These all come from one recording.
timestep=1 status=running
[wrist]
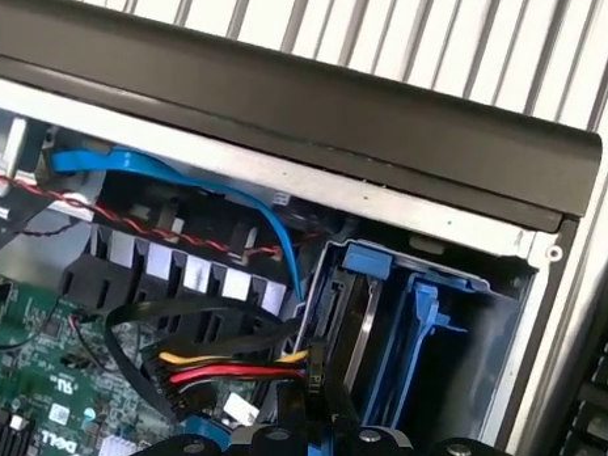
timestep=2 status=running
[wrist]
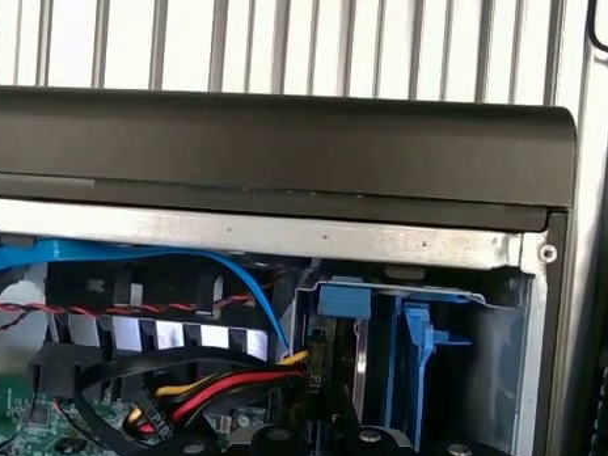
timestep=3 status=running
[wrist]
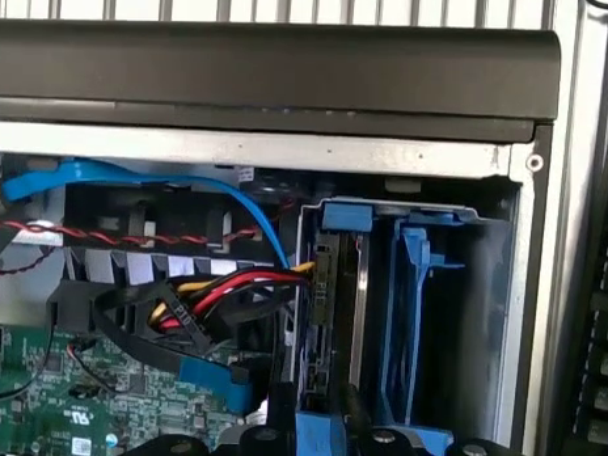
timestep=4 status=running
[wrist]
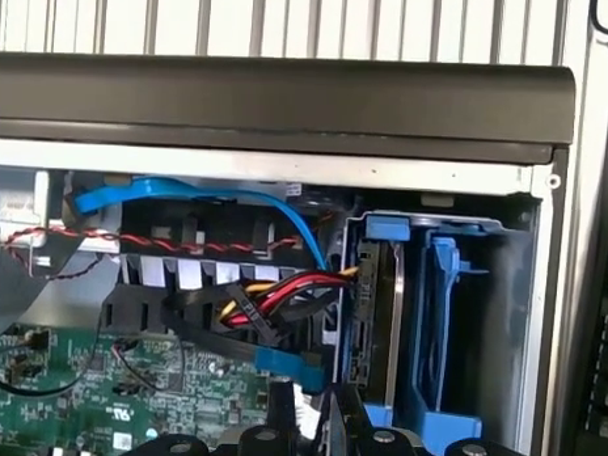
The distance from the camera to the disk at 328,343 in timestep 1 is 18.7 cm.
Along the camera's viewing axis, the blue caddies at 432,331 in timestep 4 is 23.4 cm out.
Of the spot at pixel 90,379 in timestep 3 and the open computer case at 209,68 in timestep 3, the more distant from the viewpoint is the spot at pixel 90,379 in timestep 3.
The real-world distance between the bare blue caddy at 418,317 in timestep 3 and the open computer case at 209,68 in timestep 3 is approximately 11.7 cm.
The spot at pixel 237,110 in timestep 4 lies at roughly 19.1 cm from the camera.
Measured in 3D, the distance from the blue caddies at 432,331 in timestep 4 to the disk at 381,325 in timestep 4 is 4.0 cm.
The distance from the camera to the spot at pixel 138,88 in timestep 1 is 17.8 cm.
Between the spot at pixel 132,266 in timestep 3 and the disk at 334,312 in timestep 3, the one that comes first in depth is the disk at 334,312 in timestep 3.
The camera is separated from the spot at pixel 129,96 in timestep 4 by 19.4 cm.
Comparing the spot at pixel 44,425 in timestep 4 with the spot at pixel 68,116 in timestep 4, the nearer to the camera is the spot at pixel 68,116 in timestep 4.
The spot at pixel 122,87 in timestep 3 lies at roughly 16.5 cm from the camera.
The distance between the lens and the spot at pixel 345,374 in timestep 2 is 16.9 cm.
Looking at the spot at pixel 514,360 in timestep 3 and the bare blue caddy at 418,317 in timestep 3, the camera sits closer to the spot at pixel 514,360 in timestep 3.
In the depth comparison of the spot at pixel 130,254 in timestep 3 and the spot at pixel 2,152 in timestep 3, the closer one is the spot at pixel 2,152 in timestep 3.
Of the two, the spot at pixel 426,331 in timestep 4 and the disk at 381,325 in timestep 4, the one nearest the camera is the disk at 381,325 in timestep 4.
